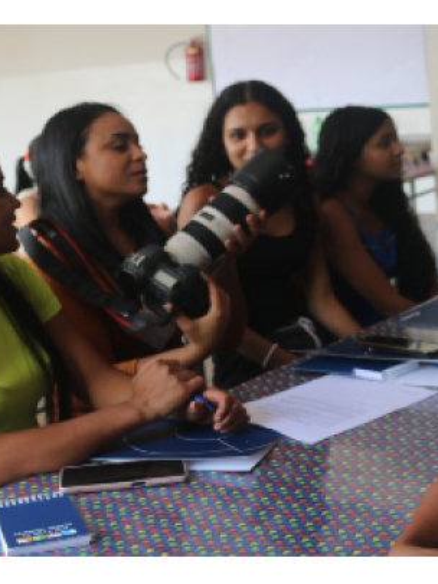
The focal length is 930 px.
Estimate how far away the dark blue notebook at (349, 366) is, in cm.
170.4
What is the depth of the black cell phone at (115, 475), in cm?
127.1
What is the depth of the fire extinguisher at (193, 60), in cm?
716.0
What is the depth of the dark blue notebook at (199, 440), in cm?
139.3
